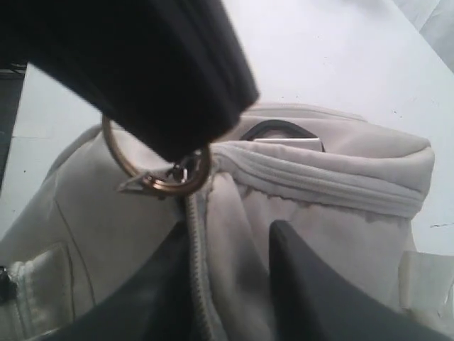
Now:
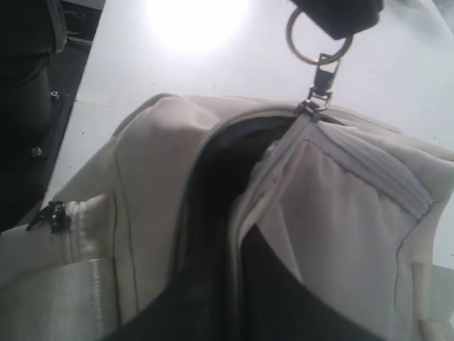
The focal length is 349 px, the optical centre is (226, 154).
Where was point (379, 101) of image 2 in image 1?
[333, 84]
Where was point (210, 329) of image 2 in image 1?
on the gripper
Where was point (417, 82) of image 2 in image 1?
[367, 58]
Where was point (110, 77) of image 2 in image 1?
[47, 107]
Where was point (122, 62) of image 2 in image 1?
[59, 89]
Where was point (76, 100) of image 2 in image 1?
[14, 137]
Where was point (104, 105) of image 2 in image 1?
[45, 137]
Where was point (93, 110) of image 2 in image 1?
[33, 144]
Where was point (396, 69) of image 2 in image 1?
[345, 50]
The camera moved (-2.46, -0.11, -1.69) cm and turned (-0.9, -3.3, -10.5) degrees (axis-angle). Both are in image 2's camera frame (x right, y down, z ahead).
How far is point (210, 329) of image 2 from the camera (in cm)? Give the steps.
In image 1: it moves with the camera, so can't triangulate
Depth by eye ≈ 6.3 cm
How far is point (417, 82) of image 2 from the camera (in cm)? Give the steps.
In image 1: (367, 58)
Lens distortion: small
Without the rotation = (367, 58) rotated by (0.9, 3.3, 10.5) degrees = (408, 80)
Parallax in x = 408 - 417 = -9 px, too small to triangulate
Depth by eye ≈ 65.5 cm
